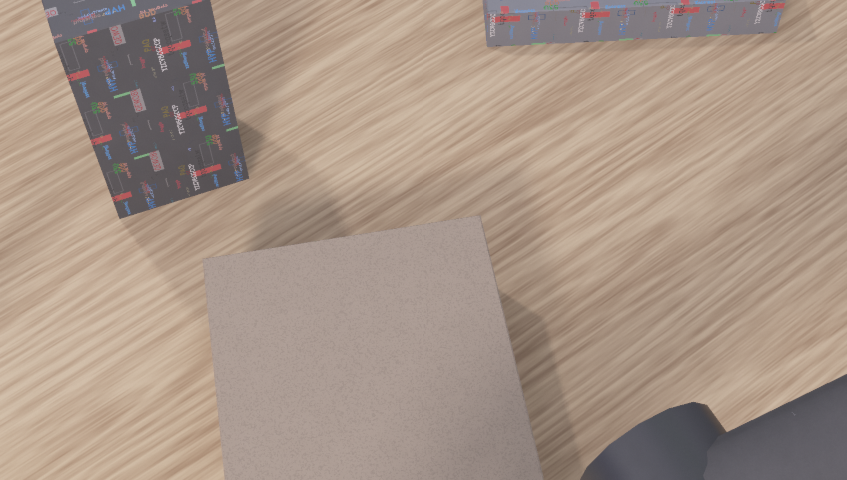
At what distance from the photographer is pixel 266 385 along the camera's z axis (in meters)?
0.711

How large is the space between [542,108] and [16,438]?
0.389 m

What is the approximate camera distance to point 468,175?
0.865m

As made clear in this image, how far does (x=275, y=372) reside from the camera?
2.347 ft

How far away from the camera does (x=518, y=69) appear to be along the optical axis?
2.995ft

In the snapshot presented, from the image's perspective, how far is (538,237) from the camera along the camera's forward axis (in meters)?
0.838

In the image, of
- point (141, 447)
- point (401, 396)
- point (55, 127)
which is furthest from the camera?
point (55, 127)

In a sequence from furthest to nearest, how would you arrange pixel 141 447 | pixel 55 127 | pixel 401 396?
pixel 55 127 > pixel 141 447 > pixel 401 396

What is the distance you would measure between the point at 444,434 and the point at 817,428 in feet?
0.961

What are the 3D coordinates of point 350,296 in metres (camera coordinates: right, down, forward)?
(-0.040, 0.031, 0.740)

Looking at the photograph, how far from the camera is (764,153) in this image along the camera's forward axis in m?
0.870

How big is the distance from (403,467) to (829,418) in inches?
11.78

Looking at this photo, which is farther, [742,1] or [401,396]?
[742,1]

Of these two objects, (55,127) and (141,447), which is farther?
(55,127)

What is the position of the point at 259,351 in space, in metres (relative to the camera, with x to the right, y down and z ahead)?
(-0.088, 0.059, 0.722)

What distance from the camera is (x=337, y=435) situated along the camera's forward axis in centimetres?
69.5

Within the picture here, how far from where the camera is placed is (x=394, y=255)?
0.754m

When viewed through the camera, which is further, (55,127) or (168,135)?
(55,127)

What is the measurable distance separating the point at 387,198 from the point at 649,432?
42.5cm

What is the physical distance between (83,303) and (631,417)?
333 mm

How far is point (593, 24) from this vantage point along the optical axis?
909mm

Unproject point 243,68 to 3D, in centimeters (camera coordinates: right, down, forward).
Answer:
(-12.2, -11.6, 91.9)

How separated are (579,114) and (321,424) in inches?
11.98
